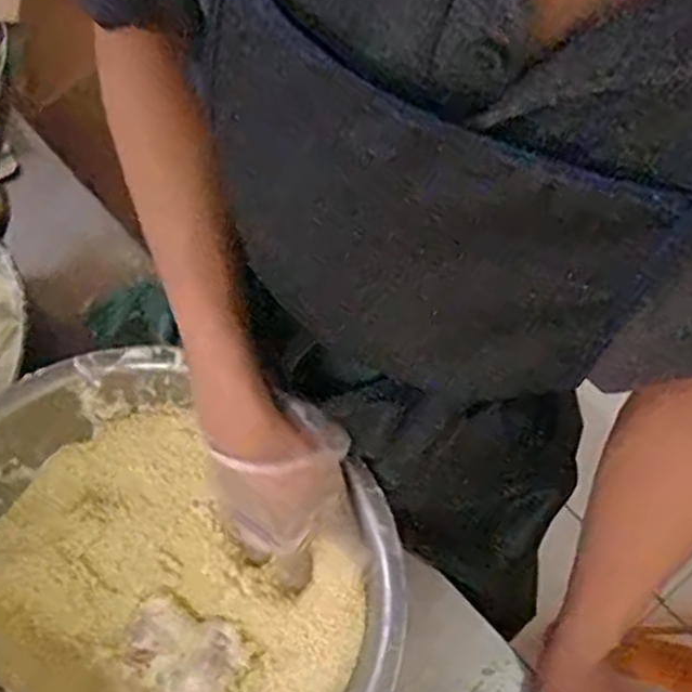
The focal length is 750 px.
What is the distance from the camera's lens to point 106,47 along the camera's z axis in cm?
42.9

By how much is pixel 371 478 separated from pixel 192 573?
0.161 metres

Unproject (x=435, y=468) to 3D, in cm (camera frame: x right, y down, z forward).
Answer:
(6.0, 8.5, 51.1)

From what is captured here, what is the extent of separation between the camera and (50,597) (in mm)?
545

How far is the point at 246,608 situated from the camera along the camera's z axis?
1.731 feet

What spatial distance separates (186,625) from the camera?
535 mm

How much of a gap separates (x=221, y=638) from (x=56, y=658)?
13.5 centimetres

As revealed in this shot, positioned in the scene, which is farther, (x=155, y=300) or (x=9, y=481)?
(x=155, y=300)

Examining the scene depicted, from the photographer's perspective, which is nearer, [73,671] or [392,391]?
[392,391]

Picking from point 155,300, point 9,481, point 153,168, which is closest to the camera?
point 153,168

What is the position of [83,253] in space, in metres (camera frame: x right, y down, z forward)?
(-0.277, -0.094, 0.782)

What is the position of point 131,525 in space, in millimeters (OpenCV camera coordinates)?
(-170, 142, 563)

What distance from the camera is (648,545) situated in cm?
47.4

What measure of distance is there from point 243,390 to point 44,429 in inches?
6.99

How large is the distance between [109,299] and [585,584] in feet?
1.498

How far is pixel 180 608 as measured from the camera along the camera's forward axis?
0.535 metres

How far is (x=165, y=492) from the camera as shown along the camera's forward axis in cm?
57.0

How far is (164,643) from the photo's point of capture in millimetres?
530

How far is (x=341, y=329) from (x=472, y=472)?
6.09 inches

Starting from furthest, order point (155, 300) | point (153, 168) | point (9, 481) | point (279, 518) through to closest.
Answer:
point (155, 300) > point (9, 481) > point (279, 518) > point (153, 168)

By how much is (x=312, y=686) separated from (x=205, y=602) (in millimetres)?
101

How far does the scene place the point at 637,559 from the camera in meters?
0.484
